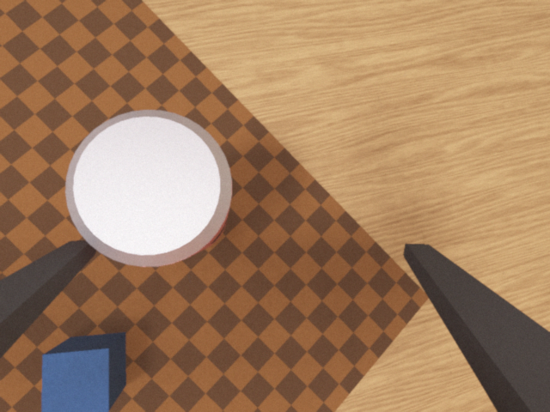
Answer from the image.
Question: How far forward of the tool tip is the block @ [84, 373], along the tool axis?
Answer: 3.2 cm.

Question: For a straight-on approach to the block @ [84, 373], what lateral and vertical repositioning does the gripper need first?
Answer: 9.9 cm left, 10.2 cm down.

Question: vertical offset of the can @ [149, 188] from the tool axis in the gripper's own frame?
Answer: 2.2 cm up.

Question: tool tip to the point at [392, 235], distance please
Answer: 18.1 cm.

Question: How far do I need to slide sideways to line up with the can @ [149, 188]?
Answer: 3.1 cm left.

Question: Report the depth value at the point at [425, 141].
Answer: 27.6 cm.

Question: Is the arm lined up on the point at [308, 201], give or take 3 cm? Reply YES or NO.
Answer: NO.

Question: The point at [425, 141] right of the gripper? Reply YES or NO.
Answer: YES.

